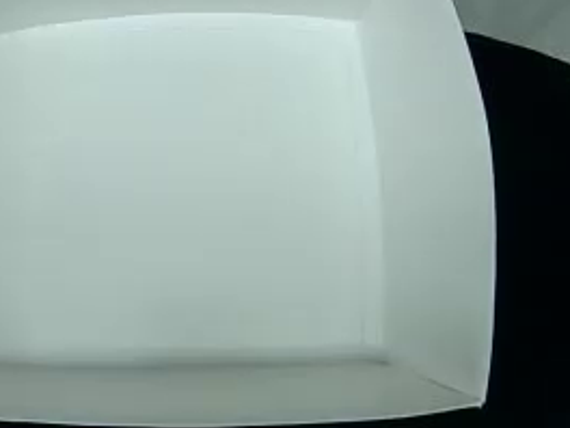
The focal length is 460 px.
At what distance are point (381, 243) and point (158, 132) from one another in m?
0.199

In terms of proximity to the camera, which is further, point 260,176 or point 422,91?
point 260,176

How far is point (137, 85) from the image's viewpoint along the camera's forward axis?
352mm

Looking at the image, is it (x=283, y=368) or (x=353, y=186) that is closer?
(x=283, y=368)

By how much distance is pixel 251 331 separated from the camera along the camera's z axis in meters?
0.339

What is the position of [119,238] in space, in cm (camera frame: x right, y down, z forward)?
(-12.5, 1.7, 33.0)

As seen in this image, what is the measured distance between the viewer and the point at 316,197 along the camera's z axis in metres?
0.365

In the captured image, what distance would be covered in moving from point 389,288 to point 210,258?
0.470ft

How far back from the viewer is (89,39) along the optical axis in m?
0.350

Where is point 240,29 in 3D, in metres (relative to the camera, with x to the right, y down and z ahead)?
(-0.033, -0.163, 0.377)

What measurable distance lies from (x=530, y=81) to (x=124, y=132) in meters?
0.418

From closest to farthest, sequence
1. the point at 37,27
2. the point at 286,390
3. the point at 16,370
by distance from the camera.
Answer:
the point at 286,390, the point at 16,370, the point at 37,27

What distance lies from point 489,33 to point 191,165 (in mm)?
350

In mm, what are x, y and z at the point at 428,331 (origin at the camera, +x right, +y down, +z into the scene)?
(99, 75, 291)

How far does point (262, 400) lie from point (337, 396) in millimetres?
43

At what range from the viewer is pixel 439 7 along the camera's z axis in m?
0.265

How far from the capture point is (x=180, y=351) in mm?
326

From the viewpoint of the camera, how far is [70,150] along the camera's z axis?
33.3 cm

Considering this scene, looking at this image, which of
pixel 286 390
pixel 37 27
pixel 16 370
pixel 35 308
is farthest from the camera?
pixel 37 27

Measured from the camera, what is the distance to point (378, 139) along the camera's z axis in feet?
1.229

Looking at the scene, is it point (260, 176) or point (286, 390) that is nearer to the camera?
point (286, 390)

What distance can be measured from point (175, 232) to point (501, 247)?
11.57 inches

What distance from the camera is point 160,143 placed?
348 mm
